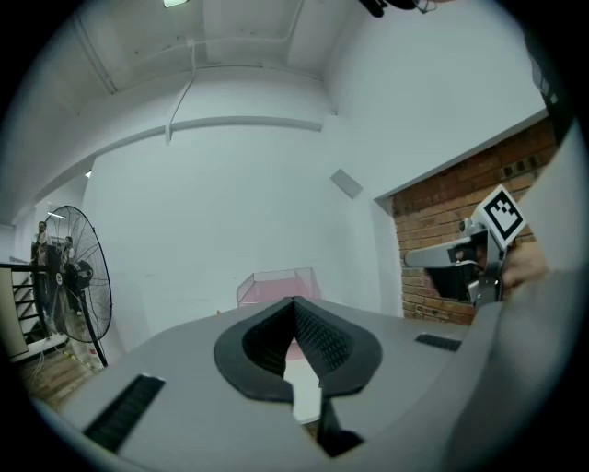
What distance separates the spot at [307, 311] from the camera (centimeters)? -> 8.7 centimeters
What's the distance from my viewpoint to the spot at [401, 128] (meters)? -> 0.530 meters
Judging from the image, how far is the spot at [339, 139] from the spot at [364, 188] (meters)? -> 0.399 meters
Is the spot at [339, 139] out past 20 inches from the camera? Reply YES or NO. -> YES
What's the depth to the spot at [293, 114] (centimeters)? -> 89.4 centimeters
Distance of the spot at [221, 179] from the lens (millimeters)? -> 752 millimeters
